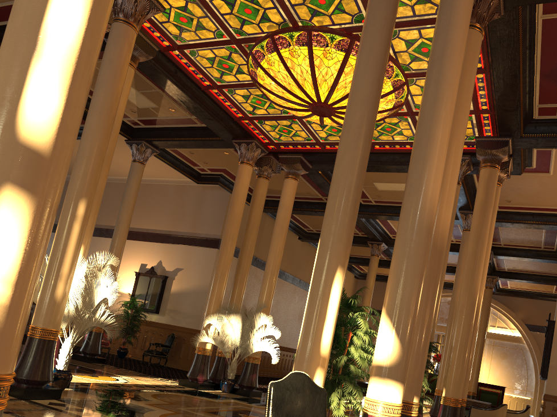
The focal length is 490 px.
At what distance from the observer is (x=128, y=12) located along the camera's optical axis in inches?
310

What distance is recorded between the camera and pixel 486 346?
23.4m

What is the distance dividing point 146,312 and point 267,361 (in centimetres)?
544

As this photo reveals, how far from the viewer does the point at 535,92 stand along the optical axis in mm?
8421

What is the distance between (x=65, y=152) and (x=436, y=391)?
12328 millimetres

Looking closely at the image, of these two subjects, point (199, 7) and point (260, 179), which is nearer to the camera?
point (199, 7)

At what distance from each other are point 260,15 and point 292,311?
14706 millimetres

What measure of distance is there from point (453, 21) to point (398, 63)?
326cm

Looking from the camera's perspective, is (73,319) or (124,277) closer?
(73,319)

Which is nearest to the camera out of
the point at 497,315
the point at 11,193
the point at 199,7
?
the point at 11,193

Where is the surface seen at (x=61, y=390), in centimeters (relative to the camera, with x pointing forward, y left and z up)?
(666, 292, -247)

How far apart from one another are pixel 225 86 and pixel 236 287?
4.57m

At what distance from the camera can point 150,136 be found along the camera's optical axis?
543 inches

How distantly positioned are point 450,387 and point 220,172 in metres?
10.0

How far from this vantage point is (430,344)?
29.7ft

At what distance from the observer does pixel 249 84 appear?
10356 millimetres

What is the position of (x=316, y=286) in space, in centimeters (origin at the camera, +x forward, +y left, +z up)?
(498, -40, -79)

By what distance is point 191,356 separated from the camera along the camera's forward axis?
15307 millimetres

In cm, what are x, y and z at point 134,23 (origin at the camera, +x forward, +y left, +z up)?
(793, 207, 260)

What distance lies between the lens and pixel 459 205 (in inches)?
521

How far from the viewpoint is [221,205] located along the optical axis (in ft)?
54.9

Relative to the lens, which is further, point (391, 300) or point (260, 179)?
point (260, 179)

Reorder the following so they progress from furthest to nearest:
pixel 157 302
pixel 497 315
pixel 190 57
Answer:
1. pixel 497 315
2. pixel 157 302
3. pixel 190 57
